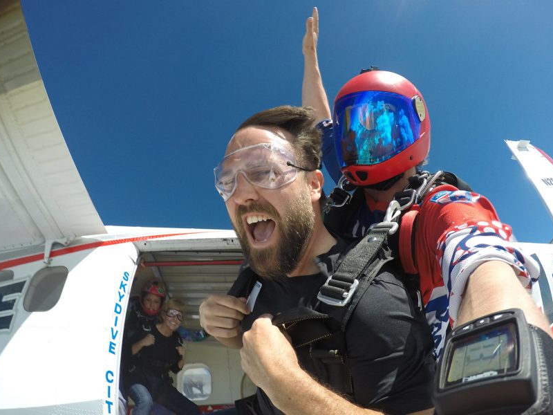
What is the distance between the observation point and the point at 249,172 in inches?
63.9

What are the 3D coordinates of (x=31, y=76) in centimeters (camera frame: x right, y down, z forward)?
(-174, -93, 252)

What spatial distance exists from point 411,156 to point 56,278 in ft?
9.66

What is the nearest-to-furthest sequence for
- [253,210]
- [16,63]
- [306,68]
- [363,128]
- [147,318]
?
1. [253,210]
2. [363,128]
3. [16,63]
4. [306,68]
5. [147,318]

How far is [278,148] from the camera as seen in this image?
1656mm

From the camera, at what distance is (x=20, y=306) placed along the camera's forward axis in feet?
8.85

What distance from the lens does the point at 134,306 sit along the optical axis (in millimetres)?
4255

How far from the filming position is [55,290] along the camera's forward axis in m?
2.89

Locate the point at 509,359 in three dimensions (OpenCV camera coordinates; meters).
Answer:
(0.39, 0.25, 0.58)

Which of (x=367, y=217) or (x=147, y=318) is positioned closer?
(x=367, y=217)

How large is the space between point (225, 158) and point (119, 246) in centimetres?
192

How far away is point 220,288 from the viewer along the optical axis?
173 inches

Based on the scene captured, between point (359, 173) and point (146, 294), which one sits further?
point (146, 294)

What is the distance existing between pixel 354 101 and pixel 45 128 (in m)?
2.35

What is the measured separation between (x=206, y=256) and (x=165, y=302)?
106 cm

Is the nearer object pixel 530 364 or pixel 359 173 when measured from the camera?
pixel 530 364

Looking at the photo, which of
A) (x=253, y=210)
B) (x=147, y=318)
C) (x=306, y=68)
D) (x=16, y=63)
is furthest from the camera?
(x=147, y=318)

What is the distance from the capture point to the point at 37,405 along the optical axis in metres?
2.15

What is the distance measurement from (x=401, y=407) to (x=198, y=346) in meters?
4.26

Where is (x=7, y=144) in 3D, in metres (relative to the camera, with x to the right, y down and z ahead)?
(-2.11, -0.49, 2.80)

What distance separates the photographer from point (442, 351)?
0.71 meters

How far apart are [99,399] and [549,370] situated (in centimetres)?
240

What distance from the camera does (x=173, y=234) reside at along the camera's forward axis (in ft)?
12.3
